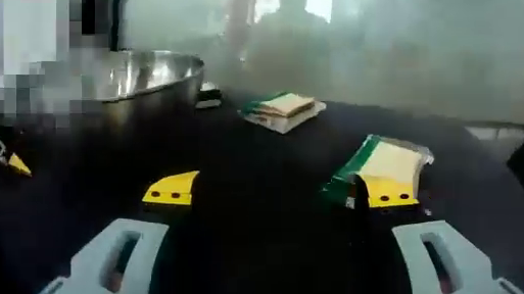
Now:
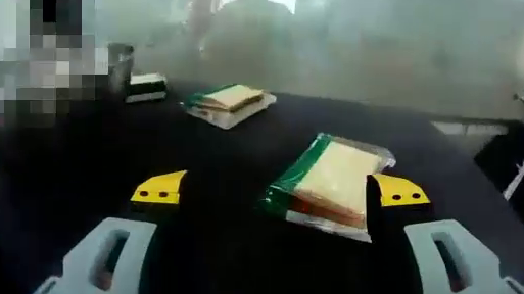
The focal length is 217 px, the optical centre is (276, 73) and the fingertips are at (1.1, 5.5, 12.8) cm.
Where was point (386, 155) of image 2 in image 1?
[426, 152]
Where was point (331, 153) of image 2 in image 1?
[380, 151]
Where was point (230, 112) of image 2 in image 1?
[287, 118]
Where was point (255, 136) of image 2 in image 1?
[307, 141]
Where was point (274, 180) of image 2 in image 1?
[329, 177]
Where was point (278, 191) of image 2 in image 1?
[339, 181]
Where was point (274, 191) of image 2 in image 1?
[335, 183]
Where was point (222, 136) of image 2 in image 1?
[278, 141]
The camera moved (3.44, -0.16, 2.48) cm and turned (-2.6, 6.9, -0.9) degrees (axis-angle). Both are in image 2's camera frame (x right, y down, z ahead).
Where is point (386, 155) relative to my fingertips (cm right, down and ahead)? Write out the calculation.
In image 1: (426, 152)
Lens distortion: too large to triangulate
Depth by eye ≈ 21.7 cm
Right of the camera ≈ 12.9 cm
Down from the camera ≈ 9.6 cm
From the fingertips = (right, down, depth) - fingertips = (12.9, 9.6, 21.7) - (1.1, 5.5, 12.8) = (11.8, 4.1, 8.9) cm
Between the fingers? no
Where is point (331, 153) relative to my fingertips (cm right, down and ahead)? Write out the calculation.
In image 1: (380, 151)
Lens distortion: too large to triangulate
Depth by eye ≈ 21.9 cm
Right of the camera ≈ 6.0 cm
Down from the camera ≈ 8.7 cm
From the fingertips = (right, down, depth) - fingertips = (6.0, 8.7, 21.9) - (1.1, 5.5, 12.8) = (4.9, 3.2, 9.1) cm
Between the fingers? no
